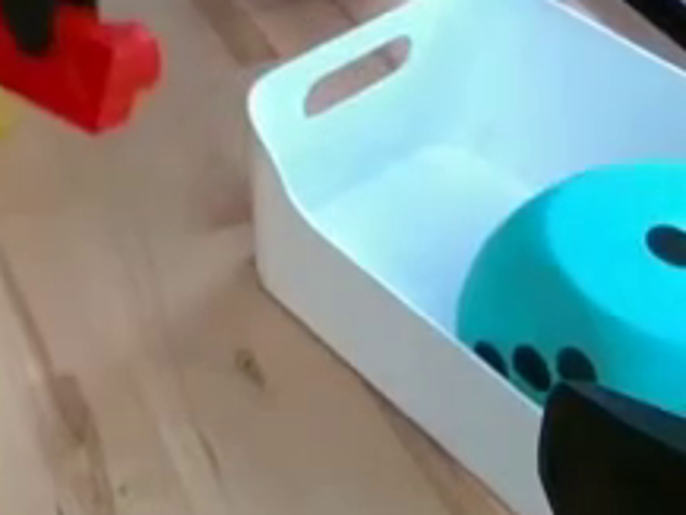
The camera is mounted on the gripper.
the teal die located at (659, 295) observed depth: 31.4 centimeters.
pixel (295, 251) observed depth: 37.3 centimeters.
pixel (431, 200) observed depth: 45.1 centimeters.
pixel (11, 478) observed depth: 33.5 centimeters.
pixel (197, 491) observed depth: 34.4 centimeters.
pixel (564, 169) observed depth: 46.5 centimeters.
